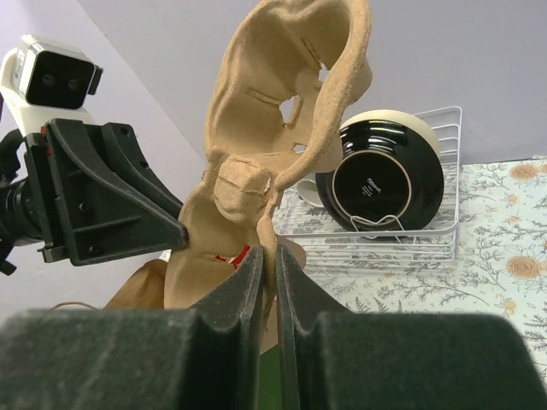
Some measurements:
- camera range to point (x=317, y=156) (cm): 14.2
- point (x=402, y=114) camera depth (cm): 54.9
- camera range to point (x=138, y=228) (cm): 21.9
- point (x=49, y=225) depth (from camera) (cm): 22.6
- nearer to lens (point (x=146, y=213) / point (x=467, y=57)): point (x=146, y=213)
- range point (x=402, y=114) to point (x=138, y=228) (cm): 47.7
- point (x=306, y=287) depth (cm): 9.5
